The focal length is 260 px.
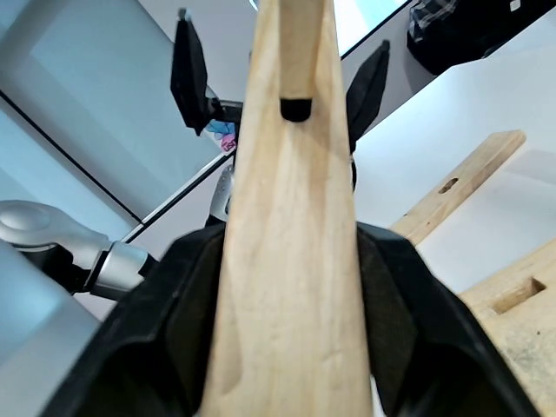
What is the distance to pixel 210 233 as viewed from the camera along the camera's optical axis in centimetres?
8.1

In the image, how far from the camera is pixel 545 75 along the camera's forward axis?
1.319 feet

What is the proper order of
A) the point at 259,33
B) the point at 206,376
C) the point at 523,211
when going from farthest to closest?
the point at 523,211
the point at 259,33
the point at 206,376

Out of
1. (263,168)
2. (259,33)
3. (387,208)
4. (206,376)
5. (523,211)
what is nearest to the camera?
(206,376)

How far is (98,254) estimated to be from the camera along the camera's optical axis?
28.5cm

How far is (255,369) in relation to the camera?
64 millimetres

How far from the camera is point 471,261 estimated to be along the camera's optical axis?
0.25 m

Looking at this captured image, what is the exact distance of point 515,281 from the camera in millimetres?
191

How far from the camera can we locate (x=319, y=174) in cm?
8.7

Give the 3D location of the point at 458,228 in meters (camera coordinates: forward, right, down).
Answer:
(0.289, 0.194, 0.007)

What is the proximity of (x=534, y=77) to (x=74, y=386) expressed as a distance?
0.64 meters

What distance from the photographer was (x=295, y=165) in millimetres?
88

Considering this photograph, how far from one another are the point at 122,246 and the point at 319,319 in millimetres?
312

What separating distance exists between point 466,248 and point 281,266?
0.27 m

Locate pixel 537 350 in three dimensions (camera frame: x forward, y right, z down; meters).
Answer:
(0.151, 0.150, 0.075)

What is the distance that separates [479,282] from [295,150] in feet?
0.76

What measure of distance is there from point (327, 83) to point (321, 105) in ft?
0.04

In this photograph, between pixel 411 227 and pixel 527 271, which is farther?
pixel 411 227

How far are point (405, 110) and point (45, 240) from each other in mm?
786

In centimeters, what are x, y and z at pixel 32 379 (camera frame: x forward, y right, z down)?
(15.6, -15.1, 9.5)

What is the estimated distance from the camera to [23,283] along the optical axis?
19.1 centimetres

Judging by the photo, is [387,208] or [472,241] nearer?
[472,241]

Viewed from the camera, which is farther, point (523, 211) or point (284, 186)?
point (523, 211)
